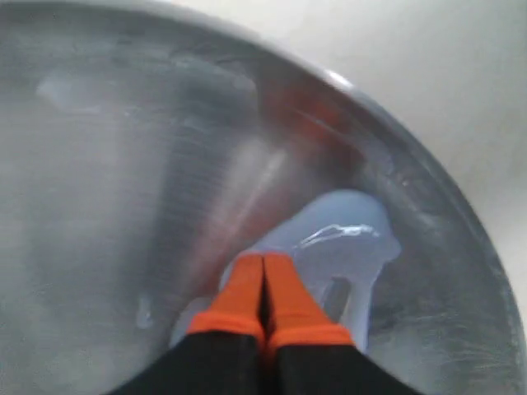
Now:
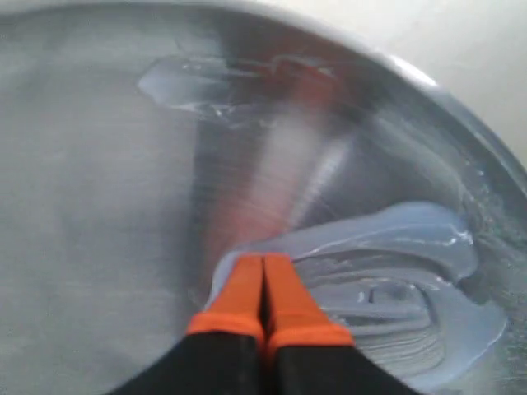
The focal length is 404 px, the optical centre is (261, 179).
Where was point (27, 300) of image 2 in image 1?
out of view
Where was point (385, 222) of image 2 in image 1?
[307, 209]
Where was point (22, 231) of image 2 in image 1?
out of view
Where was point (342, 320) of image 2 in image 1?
hidden
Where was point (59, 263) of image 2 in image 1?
out of view
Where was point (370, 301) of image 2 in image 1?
hidden
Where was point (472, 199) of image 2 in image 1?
[387, 179]
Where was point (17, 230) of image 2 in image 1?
out of view
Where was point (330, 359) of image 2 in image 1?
on the gripper
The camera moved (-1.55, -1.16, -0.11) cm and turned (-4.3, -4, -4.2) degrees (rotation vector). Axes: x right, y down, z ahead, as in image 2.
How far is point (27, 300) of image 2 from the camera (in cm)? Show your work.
In image 1: out of view, so can't triangulate
Depth by eye ≈ 12.0 cm
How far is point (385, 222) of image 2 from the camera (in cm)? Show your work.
In image 1: (307, 209)
Lens distortion: small
Corrected for the turn = (307, 209) rotated by (4.3, 4, 4.2) degrees = (334, 183)
Disparity in x = 334 - 385 = -51 px
Pixels from centre = 334 - 261 = 73 px
Depth = (focal length * move right - pixels from centre * move ahead) / disparity = (404 * (-1.55) - 73 * (-0.11)) / (-51) = (-626.2 - (-8.03)) / (-51) = -618.17 / (-51) = 12.1 cm
